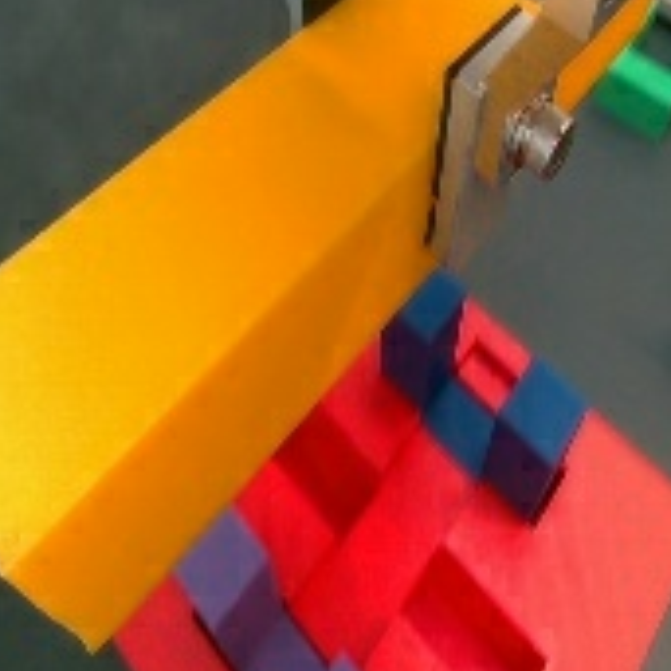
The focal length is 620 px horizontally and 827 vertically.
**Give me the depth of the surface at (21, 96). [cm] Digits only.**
37.5

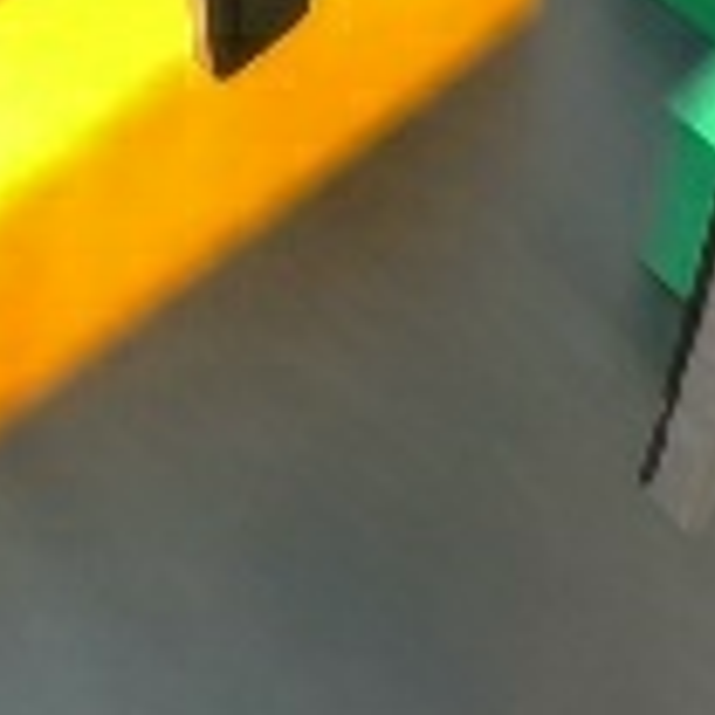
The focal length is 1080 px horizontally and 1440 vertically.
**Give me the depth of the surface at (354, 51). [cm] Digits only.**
21.8

